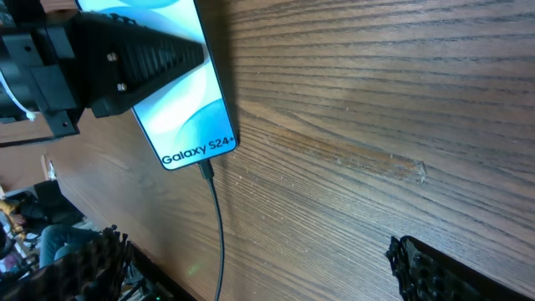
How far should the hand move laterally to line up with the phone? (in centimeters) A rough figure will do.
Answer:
7 cm to the left.
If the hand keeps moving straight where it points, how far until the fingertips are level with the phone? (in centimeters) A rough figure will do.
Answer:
16 cm.
